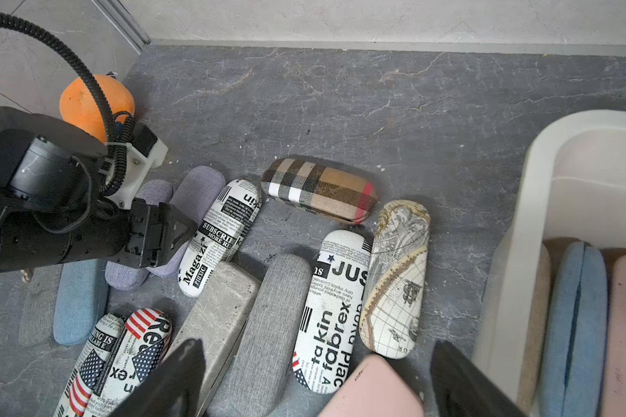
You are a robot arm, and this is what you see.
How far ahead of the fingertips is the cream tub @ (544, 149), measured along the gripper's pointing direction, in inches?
Roughly 4.1 in ahead of the tips.
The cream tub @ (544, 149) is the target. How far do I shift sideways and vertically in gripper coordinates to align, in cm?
Move the gripper 13.5 cm to the right and 3.2 cm up.
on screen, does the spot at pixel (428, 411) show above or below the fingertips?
The spot at pixel (428, 411) appears below the fingertips in the camera image.
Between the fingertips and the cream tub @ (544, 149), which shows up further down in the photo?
The fingertips are further down in the photo.
